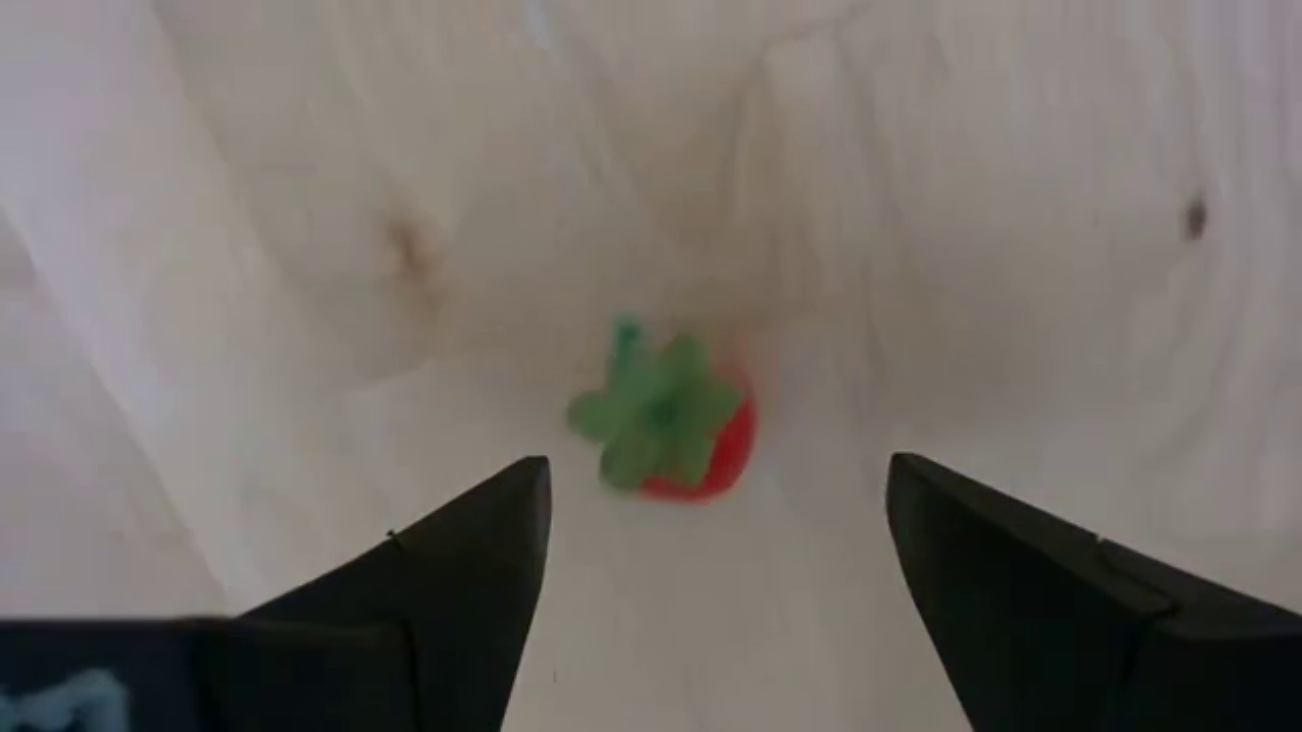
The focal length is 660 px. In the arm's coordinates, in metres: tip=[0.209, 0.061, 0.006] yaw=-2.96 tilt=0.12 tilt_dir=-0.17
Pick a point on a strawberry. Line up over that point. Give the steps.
Strawberry: at (676, 423)
Spot straight below the gripper: (719, 445)
Gap right in the image ~ -0.007 m
Gap up in the image ~ 0.004 m
Image right, in the arm's axes = (cos(yaw), sin(yaw)) = (cos(-2.96), sin(-2.96)) = (-0.984, -0.181)
Image up, in the arm's axes = (-sin(yaw), cos(yaw)) = (0.181, -0.984)
Move = gap right * image right + gap up * image up = -0.007 * (-0.984, -0.181) + 0.004 * (0.181, -0.984) = (0.008, -0.003) m
Goal = tip + move = (0.209, 0.061) + (0.008, -0.003) = (0.217, 0.058) m
Distance to move = sqrt(0.008**2 + (-0.003)**2) = 0.009 m
Lined up before the move (within 0.02 m)? 0.009 < 0.02, so yes
